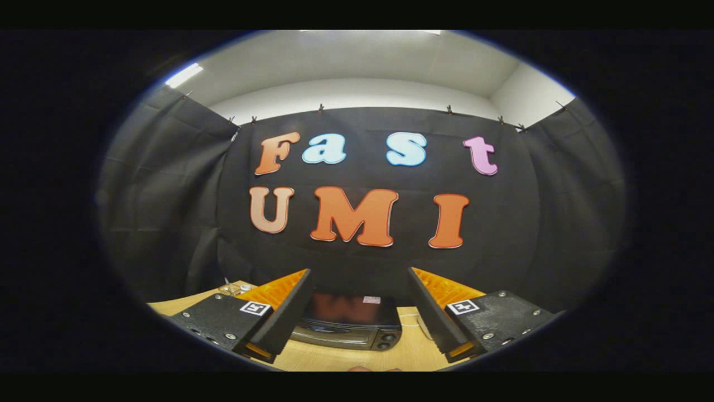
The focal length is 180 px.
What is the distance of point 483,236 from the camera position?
2.097 feet

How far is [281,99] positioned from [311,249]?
1.532m

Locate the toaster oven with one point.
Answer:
[350,324]

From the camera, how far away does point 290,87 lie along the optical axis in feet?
4.189

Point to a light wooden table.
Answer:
(334, 358)

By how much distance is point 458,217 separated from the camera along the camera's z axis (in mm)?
662

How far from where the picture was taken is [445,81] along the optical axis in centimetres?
115.4

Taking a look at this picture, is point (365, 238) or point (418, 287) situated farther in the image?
point (365, 238)

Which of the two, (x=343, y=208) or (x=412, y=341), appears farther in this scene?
(x=343, y=208)

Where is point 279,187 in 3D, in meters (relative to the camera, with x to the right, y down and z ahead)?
(-0.382, -0.109, 0.784)

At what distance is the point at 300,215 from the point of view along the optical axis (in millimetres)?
757

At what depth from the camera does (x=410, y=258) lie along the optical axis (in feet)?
2.227

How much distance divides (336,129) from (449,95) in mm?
1229

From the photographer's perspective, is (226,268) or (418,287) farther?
(226,268)

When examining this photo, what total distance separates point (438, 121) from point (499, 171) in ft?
1.268

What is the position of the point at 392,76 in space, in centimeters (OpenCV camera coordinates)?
(28.3, -137.9, 121.6)

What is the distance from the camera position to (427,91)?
1.187 metres

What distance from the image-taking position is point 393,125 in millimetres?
727

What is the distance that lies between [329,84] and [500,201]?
165.4cm
